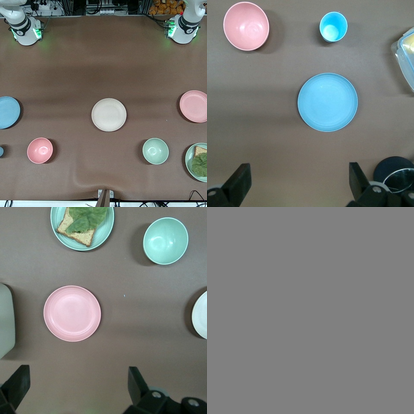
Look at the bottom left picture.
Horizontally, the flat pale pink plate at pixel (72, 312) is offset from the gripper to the left.
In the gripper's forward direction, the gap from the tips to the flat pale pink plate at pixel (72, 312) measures 44 cm.
